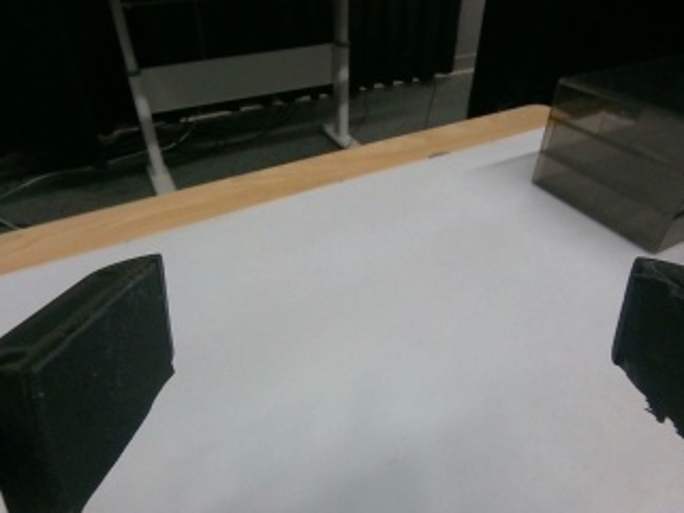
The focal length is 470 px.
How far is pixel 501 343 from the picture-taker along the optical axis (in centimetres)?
29.4

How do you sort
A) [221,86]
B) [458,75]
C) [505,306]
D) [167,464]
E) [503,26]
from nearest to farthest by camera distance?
[167,464]
[505,306]
[503,26]
[221,86]
[458,75]

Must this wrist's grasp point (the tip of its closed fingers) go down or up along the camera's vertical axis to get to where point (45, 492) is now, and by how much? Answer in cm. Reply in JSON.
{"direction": "down", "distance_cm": 2.4}

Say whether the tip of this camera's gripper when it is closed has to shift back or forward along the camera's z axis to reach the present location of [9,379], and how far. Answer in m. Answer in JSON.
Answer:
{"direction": "back", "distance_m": 0.056}

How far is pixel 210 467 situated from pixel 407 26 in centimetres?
254.5

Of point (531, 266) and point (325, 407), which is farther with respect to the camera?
point (531, 266)

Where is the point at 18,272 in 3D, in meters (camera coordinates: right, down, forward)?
(-0.244, 0.012, 0.350)

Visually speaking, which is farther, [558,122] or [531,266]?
[558,122]

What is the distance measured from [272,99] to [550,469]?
7.447 ft

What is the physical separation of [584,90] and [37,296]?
450 millimetres

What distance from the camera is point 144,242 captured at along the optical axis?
0.380 m

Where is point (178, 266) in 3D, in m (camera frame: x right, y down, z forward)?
(-0.125, 0.007, 0.355)

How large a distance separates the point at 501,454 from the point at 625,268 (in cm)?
20.3

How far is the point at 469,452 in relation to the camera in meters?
0.236

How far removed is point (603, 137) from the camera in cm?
37.5

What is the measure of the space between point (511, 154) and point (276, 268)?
30.6cm

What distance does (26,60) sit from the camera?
1381 mm

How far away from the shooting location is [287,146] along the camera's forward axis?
1983mm

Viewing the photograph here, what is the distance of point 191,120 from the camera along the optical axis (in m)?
2.127

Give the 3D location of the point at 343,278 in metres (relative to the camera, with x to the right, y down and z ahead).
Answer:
(0.001, 0.017, 0.343)

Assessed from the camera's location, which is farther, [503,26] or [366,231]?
[503,26]

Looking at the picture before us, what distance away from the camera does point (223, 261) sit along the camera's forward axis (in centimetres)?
36.0

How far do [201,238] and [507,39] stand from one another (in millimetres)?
1423

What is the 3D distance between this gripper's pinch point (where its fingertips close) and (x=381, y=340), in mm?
189

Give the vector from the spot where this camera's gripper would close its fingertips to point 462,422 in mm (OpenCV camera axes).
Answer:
(54, 82, 137)

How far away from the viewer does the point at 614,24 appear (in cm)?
127.4

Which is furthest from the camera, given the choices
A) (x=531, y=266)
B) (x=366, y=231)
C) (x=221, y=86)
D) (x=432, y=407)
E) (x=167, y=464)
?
(x=221, y=86)
